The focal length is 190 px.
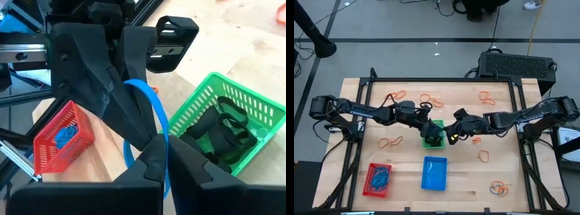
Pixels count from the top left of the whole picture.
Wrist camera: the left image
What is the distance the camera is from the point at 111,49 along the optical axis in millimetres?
145

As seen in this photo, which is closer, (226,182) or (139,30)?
(226,182)

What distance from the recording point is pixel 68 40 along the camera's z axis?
0.111 meters

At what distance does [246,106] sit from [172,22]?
16.4 centimetres

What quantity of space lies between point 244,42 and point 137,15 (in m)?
0.312

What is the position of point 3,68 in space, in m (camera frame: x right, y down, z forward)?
(-0.096, -0.027, 0.135)

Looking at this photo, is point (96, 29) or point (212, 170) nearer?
point (212, 170)

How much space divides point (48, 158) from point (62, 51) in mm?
432

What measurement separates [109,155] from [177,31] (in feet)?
0.978

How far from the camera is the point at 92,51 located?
11.5 cm

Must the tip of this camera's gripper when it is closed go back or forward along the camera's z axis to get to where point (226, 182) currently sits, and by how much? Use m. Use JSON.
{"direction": "back", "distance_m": 0.051}

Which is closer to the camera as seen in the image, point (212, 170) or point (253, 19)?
point (212, 170)

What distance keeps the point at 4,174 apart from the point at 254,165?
2.264 ft

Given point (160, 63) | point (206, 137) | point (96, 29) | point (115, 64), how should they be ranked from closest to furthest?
1. point (96, 29)
2. point (115, 64)
3. point (160, 63)
4. point (206, 137)

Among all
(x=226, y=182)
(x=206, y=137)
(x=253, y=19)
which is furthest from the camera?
(x=253, y=19)

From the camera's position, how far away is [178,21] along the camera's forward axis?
6.32 inches

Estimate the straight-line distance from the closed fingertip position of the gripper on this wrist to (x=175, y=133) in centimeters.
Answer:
18.5

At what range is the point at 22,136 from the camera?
1.808 feet

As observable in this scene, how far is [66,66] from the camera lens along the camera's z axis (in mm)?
122

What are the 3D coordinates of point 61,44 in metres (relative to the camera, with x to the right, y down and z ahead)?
(-0.046, -0.036, 0.111)

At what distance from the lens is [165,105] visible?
367 mm

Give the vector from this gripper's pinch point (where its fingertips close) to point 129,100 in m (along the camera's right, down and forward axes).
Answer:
(-0.022, -0.023, 0.006)

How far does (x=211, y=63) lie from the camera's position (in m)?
0.345

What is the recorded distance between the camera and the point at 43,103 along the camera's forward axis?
670 mm

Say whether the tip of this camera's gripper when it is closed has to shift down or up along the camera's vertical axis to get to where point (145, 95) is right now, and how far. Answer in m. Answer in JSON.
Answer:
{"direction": "up", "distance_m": 0.027}

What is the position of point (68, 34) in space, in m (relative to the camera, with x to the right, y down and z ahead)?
(-0.042, -0.041, 0.109)

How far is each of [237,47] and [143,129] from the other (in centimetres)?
29.5
